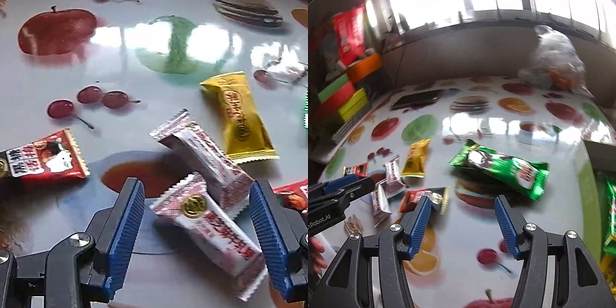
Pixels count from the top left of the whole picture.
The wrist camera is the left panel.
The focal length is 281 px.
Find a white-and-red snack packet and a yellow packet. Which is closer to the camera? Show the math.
White-and-red snack packet: pixel (214, 233), depth ≈ 13.4 cm
Yellow packet: pixel (238, 118), depth ≈ 18.8 cm
Depths: 13.4 < 18.8
Closer to the camera: white-and-red snack packet
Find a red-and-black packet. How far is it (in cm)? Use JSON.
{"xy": [35, 165], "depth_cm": 14.3}
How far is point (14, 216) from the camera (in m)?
0.132
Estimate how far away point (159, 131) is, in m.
0.177
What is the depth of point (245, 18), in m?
0.309
